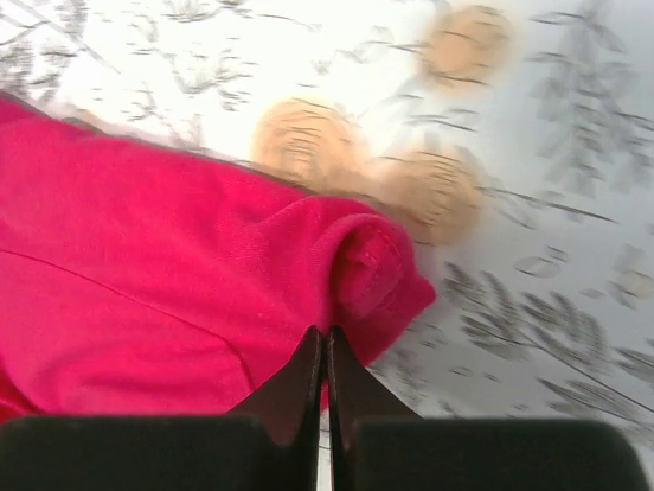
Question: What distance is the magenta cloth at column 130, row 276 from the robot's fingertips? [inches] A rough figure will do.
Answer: 3 inches

